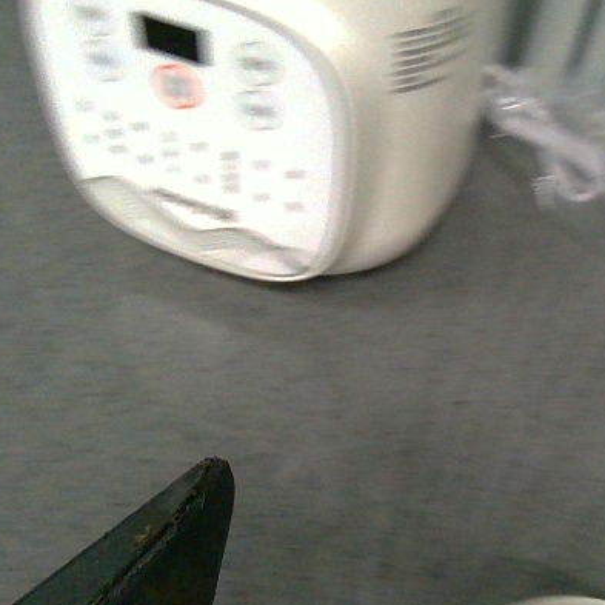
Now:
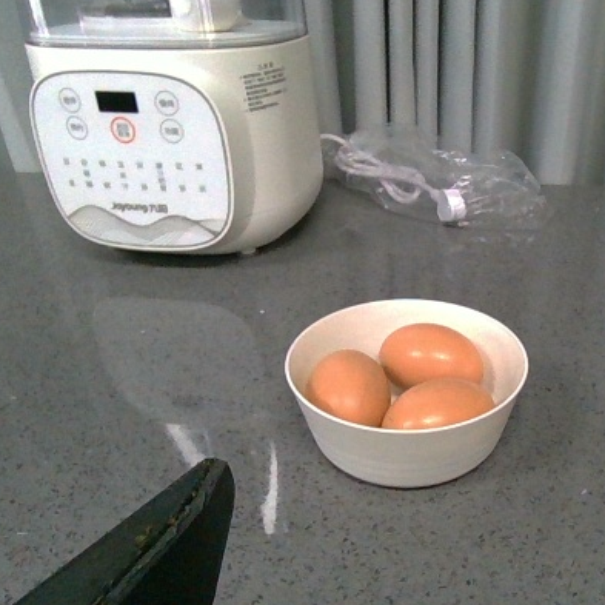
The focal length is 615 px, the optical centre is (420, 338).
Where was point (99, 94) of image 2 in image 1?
[145, 19]
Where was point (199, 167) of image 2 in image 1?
[292, 175]
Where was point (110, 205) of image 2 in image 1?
[145, 188]
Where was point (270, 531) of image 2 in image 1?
out of view
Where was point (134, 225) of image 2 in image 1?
[179, 225]
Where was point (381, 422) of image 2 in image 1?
out of view
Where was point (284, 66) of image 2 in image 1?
[470, 11]
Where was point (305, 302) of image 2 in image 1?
[416, 417]
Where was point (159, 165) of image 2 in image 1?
[230, 155]
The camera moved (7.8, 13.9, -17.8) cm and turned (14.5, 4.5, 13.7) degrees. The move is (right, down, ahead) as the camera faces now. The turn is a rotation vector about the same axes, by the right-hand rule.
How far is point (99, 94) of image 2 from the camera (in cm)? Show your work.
Match in image 1: (145, 19)
Lens distortion: small
With the camera's turn undone = (145, 19) rotated by (-14.5, -4.5, -13.7) degrees = (62, 261)
Shift in y = 261 − 94 = 167 px
Pixels from centre = 261 − 338 = -77 px
Depth = (focal length × move down − pixels from centre × move ahead) ÷ shift = (615 × 13.9 − (-77) × (-17.8)) ÷ 167 = (8548.5 − 1370.6) ÷ 167 = 7177.9 ÷ 167 = 43.0 cm
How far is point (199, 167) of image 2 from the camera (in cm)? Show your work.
Match in image 1: (292, 175)
Lens distortion: small
With the camera's turn undone = (292, 175) rotated by (-14.5, -4.5, -13.7) degrees = (229, 371)
Shift in y = 371 − 167 = 204 px
Pixels from centre = 371 − 338 = 33 px
Depth = (focal length × move down − pixels from centre × move ahead) ÷ shift = (615 × 13.9 − 33 × (-17.8)) ÷ 204 = (8548.5 − (-587.4)) ÷ 204 = 9135.9 ÷ 204 = 44.8 cm
